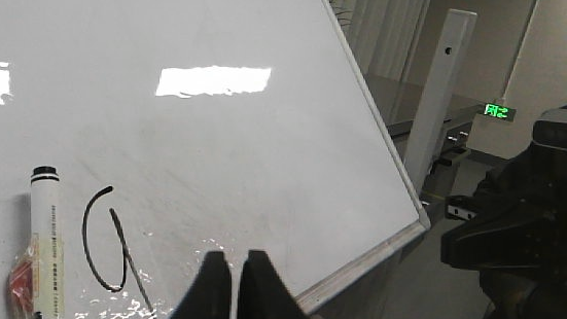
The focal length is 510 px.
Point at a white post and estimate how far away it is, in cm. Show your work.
Location: (444, 93)
Edge pixels: (412, 182), (461, 11)
Span in the image = sqrt((461 - 412)^2 + (182 - 11)^2) = 178 px
Physical span ≈ 25.7 cm
Distance from the camera = focal length * physical span / span in the image = 510 * 25.7 / 178 = 73.6 cm
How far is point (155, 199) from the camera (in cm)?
38.5
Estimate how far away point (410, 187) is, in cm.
76.0
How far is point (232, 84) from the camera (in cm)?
52.1
